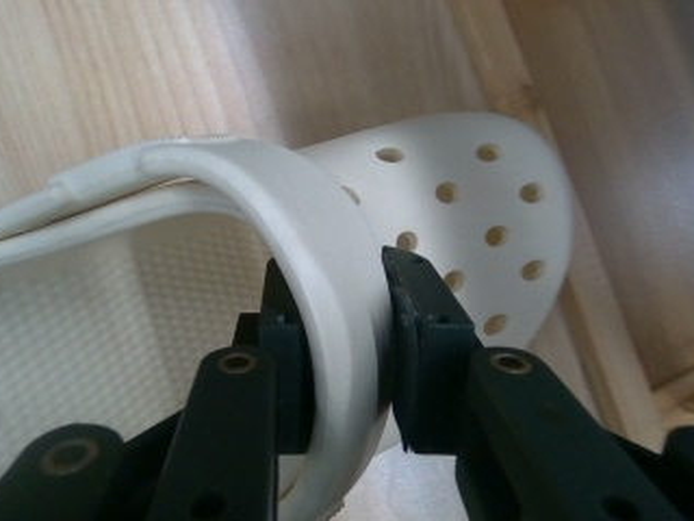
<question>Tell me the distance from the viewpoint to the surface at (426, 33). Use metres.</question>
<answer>0.222 m</answer>
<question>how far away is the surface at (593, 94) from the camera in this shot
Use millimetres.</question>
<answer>241 mm</answer>
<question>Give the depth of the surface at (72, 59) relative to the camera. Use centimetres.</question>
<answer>17.3 cm</answer>
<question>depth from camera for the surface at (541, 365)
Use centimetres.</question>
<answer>7.5 cm</answer>
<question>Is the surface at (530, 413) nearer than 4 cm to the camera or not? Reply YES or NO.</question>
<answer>NO</answer>
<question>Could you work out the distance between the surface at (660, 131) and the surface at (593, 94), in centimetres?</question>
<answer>4.2 cm</answer>
